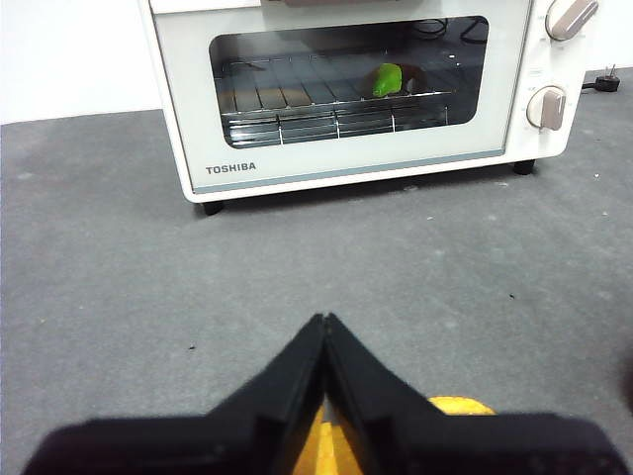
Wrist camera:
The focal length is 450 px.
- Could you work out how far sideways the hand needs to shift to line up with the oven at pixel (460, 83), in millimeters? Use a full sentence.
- Taken left-right from the claw, the oven at pixel (460, 83) is located 115mm to the right.
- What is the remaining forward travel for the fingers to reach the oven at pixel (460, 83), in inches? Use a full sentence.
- In the gripper's forward direction, the gap from the tips to the oven at pixel (460, 83) measures 11.8in.
